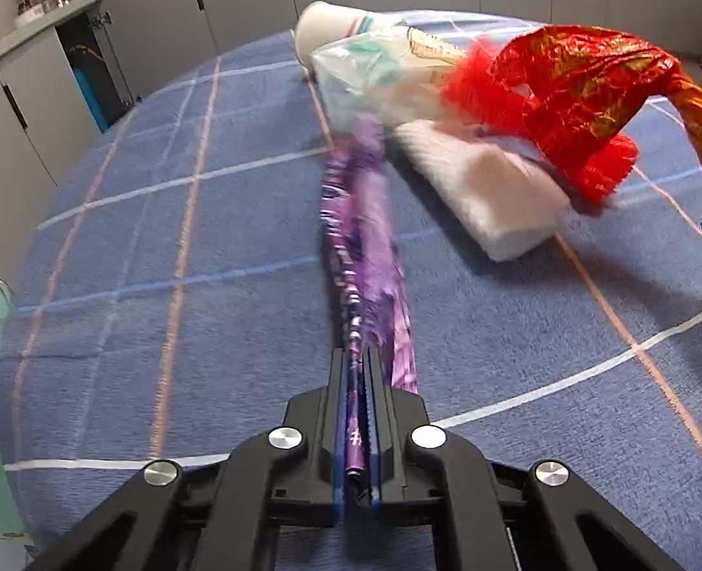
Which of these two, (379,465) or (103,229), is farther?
(103,229)

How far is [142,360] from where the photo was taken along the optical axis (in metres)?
0.149

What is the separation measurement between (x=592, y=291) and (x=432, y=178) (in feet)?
0.308

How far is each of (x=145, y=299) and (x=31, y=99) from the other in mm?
1156

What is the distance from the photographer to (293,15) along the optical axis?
4.601 feet

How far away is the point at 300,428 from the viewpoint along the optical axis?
8.6 centimetres

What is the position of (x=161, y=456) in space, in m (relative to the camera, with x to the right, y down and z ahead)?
(-0.065, 0.060, 0.119)

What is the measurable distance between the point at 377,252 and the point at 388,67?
106 mm

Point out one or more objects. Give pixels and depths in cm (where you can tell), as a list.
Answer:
- crumpled clear plastic bag [377,76]
- blue checked cloth [196,258]: 19.1 cm
- folded white paper towel wad [487,186]: 16.9 cm

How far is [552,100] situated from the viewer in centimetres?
12.0

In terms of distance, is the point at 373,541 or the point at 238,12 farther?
the point at 238,12

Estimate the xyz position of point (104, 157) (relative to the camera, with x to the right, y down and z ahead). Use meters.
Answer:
(-0.210, -0.106, 0.280)

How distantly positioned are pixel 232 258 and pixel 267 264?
0.065 feet

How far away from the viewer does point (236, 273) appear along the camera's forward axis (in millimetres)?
182

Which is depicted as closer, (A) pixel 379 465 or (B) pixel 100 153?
(A) pixel 379 465

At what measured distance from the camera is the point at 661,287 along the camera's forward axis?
0.138 metres

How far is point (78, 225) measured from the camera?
0.221 meters

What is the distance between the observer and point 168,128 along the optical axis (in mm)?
294
